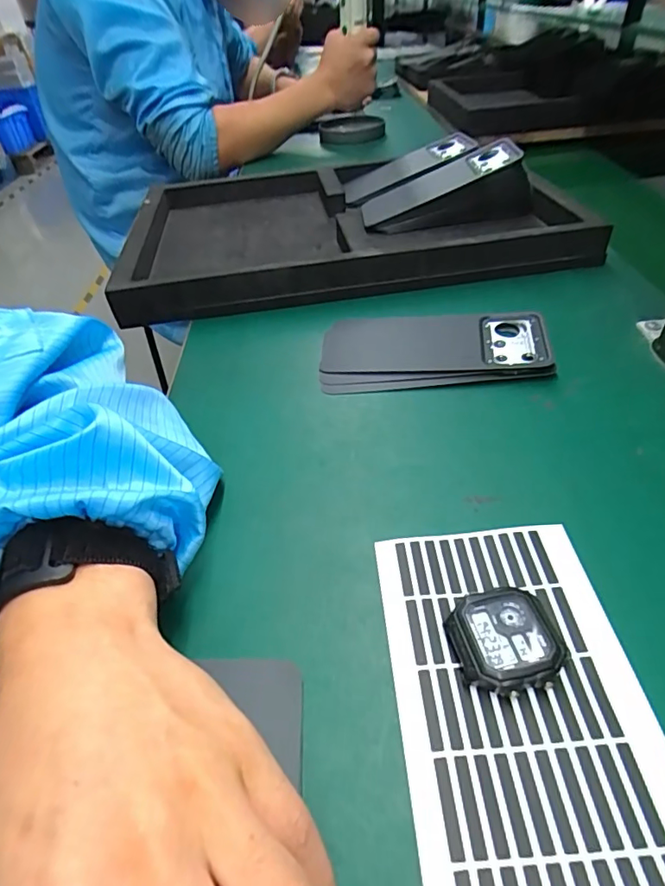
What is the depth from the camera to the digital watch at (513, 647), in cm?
20.9
